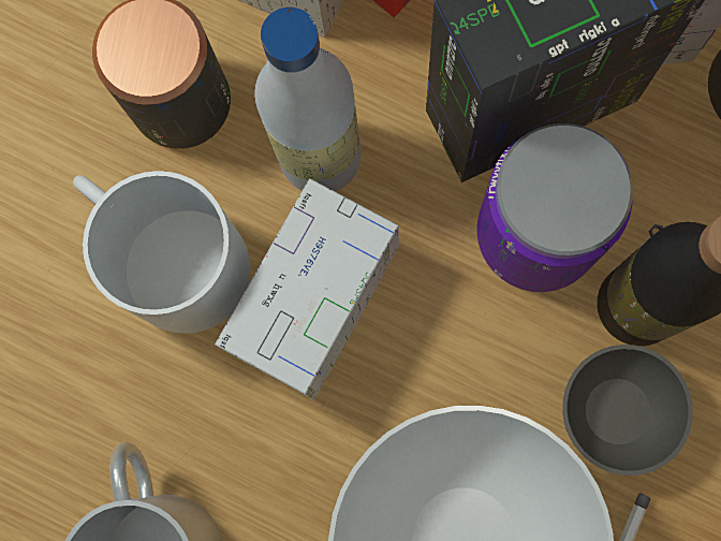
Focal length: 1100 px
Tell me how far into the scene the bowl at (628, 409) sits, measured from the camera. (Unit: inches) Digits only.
29.9
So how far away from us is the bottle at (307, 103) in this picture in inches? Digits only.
24.9
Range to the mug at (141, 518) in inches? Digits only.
29.9
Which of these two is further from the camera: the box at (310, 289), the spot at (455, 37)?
box at (310, 289)
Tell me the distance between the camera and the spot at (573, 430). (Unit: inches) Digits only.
29.2
